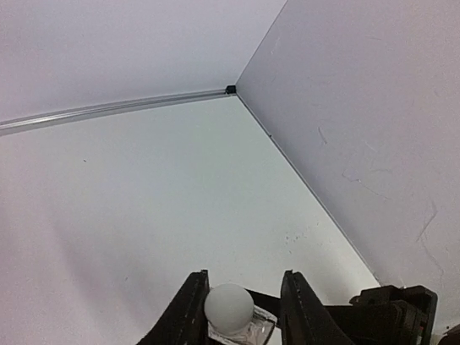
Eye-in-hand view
Prompt: Give me the fingertip distance to the small round white cap at (229, 307).
Response: Approximately 17 mm.

